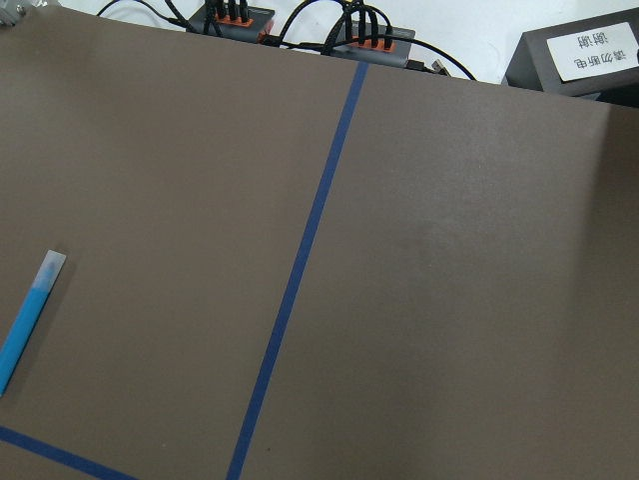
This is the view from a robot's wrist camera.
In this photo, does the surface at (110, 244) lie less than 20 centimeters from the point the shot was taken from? No.
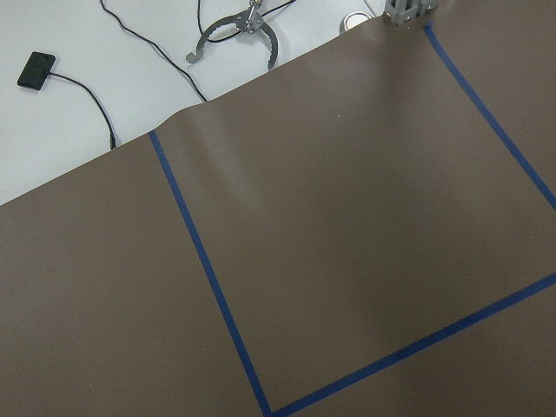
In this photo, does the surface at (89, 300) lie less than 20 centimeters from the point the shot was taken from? No.
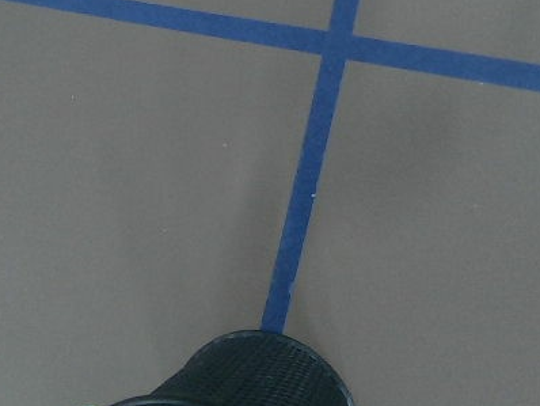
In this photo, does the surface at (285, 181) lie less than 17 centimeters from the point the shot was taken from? No.
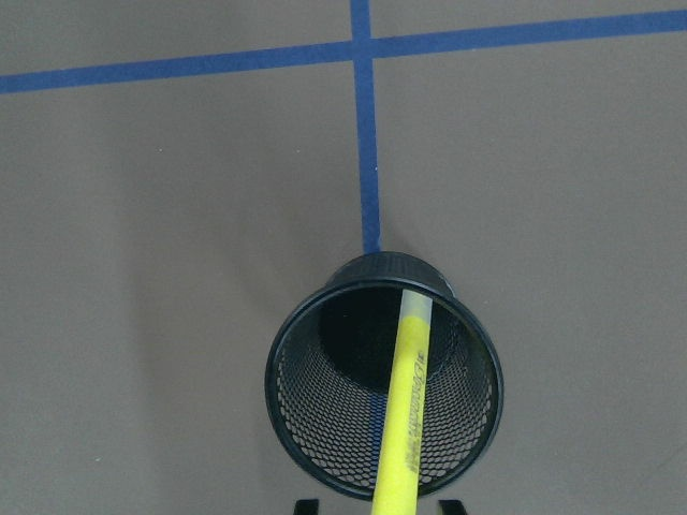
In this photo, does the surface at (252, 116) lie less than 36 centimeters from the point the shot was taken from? Yes.
